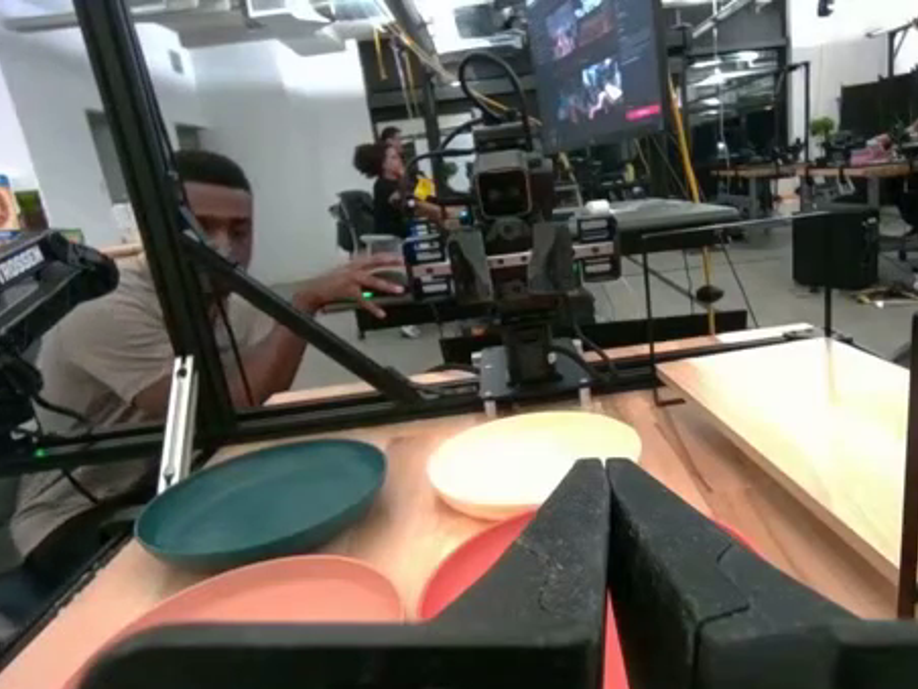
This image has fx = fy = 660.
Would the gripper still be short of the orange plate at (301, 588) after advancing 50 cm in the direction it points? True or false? false
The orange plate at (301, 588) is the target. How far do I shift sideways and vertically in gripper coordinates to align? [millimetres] Shift 185 mm left and 246 mm down.
